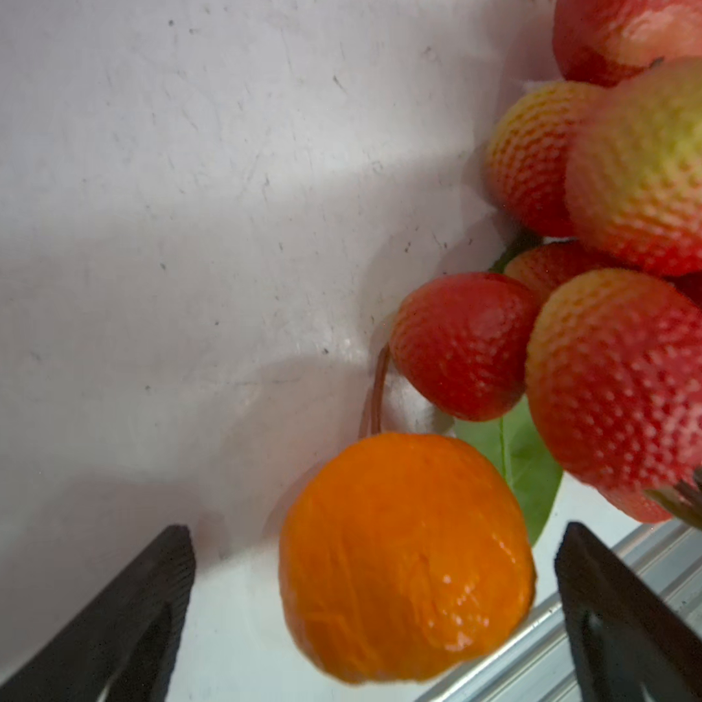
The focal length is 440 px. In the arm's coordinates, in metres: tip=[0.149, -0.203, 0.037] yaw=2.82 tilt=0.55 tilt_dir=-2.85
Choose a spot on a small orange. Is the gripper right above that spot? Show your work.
Small orange: pixel (405, 557)
Where the gripper would land: (364, 558)
Error right in the image ≈ 0.001 m
Error up in the image ≈ 0.010 m
Image right, in the arm's axes = (cos(yaw), sin(yaw)) = (cos(2.82), sin(2.82)) = (-0.949, 0.316)
Image up, in the arm's axes = (-sin(yaw), cos(yaw)) = (-0.316, -0.949)
Move = error right · image right + error up · image up = 0.001 · (-0.949, 0.316) + 0.010 · (-0.316, -0.949) = (-0.004, -0.009) m
Goal = tip + move = (0.149, -0.203) + (-0.004, -0.009) = (0.145, -0.212) m
Length of the move = √((-0.004)² + (-0.009)²) = 0.010 m
Lined up (within 0.02 m)? 0.010 < 0.02, so yes
